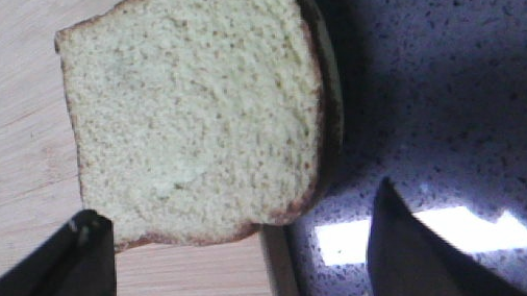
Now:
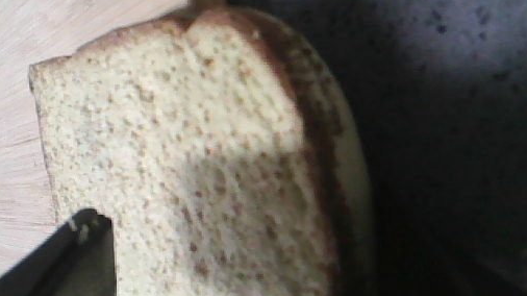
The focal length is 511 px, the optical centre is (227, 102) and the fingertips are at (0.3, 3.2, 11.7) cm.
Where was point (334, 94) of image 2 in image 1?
[312, 0]
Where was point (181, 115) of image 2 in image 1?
[211, 28]
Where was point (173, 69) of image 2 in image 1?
out of view
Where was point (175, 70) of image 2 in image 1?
out of view
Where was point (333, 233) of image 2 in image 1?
[319, 69]
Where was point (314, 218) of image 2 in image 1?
[307, 64]
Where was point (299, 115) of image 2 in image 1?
[298, 4]
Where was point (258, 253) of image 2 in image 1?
[270, 100]
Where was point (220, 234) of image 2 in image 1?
[241, 98]
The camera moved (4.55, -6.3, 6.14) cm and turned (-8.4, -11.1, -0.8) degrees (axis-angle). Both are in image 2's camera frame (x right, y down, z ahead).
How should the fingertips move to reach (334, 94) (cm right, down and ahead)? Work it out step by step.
In image 1: (312, 0)
Lens distortion: small
Without the rotation = (312, 0) rotated by (8.4, 11.1, 0.8) degrees = (427, -87)
Parallax in y = -87 - 94 = -181 px
Pixels from centre = -87 - 102 = -189 px
Depth = (focal length × move down - pixels from centre × move ahead) / parallax = (511 × (-6.3) - (-189) × 6.14) / (-181) = (-3219.3 - (-1160.46)) / (-181) = -2058.84 / (-181) = 11.4 cm
Right of the camera = (x - centre x) × depth / focal length = (334 - 227) × 11.4 / 511 = 2.4 cm
Down from the camera = (y - centre y) × depth / focal length = (94 - 102) × 11.4 / 511 = -0.2 cm
Offset = (right, down, depth) - fingertips = (2.4, -0.2, 11.4) - (0.3, 3.2, 11.7) = (2.1, -3.4, -0.3) cm
Between the fingers? no
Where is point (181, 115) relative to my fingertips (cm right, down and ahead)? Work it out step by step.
In image 1: (211, 28)
Lens distortion: small
Without the rotation = (211, 28) rotated by (8.4, 11.1, 0.8) degrees = (314, -52)
Parallax in y = -52 - 115 = -167 px
Pixels from centre = -52 - 102 = -154 px
Depth = (focal length × move down - pixels from centre × move ahead) / parallax = (511 × (-6.3) - (-154) × 6.14) / (-167) = (-3219.3 - (-945.56)) / (-167) = -2273.74 / (-167) = 13.6 cm
Right of the camera = (x - centre x) × depth / focal length = (181 - 227) × 13.6 / 511 = -1.2 cm
Down from the camera = (y - centre y) × depth / focal length = (115 - 102) × 13.6 / 511 = 0.3 cm
Offset = (right, down, depth) - fingertips = (-1.2, 0.3, 13.6) - (0.3, 3.2, 11.7) = (-1.5, -2.9, 1.9) cm
Between the fingers? no
